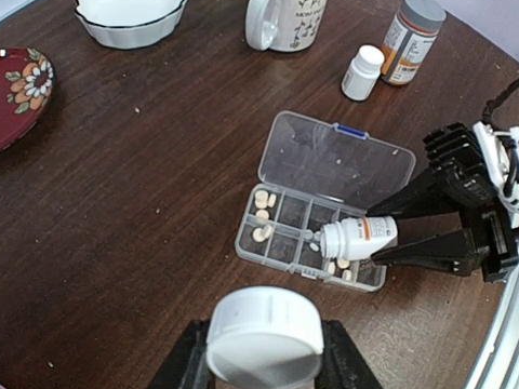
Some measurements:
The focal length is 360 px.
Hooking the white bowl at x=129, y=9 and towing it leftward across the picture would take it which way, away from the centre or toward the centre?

away from the centre

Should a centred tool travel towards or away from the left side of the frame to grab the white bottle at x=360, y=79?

away from

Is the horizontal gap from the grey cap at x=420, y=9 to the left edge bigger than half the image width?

yes

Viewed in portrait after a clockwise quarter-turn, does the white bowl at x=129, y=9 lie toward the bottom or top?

top

